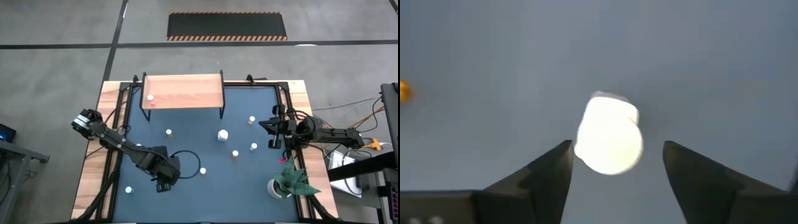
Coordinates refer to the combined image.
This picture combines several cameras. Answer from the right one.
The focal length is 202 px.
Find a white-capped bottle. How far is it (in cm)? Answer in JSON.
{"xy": [609, 134], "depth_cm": 11.9}
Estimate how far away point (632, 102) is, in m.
0.20
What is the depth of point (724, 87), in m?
0.20
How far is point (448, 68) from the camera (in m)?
0.19
